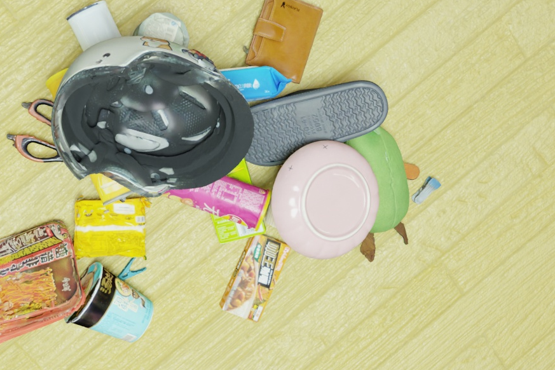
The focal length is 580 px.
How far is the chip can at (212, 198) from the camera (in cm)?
95.4
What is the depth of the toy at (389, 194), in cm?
102.7
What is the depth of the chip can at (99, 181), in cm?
91.0
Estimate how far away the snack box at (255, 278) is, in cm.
104.9
